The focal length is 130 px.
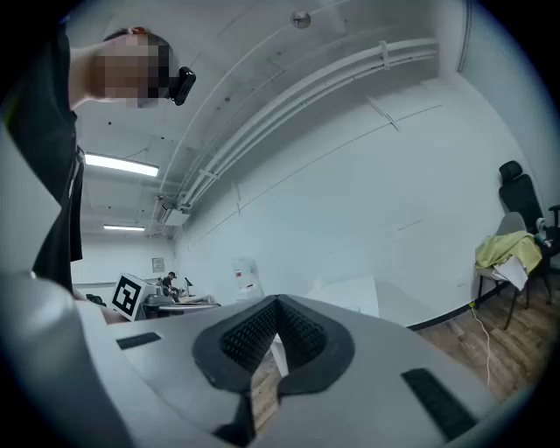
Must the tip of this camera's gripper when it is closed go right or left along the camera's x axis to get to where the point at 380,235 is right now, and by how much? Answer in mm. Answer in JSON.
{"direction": "right", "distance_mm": 919}

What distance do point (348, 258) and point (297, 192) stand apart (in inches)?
36.34

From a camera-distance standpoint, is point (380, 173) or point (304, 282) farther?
point (304, 282)

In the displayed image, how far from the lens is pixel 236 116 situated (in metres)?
1.735

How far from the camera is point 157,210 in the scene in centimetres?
254.7

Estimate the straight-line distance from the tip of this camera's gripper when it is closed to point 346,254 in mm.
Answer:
1296

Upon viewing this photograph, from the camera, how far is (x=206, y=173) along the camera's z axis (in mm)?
1744

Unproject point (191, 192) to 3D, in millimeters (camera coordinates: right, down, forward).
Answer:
(-1556, -564, 2021)

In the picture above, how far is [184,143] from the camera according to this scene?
1.850 meters

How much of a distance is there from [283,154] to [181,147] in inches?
74.98

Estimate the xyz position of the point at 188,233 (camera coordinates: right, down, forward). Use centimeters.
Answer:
(-248.6, 21.6, 316.3)

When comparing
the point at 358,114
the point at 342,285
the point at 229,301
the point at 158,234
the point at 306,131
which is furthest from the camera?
the point at 158,234

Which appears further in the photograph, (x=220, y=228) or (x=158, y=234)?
(x=158, y=234)

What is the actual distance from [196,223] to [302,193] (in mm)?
2724

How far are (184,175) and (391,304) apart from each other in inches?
155.90

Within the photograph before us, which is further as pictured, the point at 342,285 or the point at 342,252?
the point at 342,252

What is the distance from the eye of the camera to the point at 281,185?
165.3cm

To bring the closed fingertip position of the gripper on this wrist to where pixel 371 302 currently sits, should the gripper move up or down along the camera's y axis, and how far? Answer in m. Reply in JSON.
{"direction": "down", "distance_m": 0.375}

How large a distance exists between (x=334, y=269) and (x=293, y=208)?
2.676 ft

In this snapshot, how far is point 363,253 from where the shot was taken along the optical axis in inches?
43.79

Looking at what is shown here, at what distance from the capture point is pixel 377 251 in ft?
3.416

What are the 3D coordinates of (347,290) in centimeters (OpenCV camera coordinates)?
(51.0, 49.8, 87.7)

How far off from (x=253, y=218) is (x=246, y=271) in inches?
29.73

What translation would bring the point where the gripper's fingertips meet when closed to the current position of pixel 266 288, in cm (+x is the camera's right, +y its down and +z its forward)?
(-18.2, 80.9, 159.1)

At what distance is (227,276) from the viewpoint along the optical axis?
214.8cm

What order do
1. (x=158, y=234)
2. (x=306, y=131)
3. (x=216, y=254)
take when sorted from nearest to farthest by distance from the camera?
(x=306, y=131), (x=216, y=254), (x=158, y=234)

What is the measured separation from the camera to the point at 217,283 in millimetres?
2330
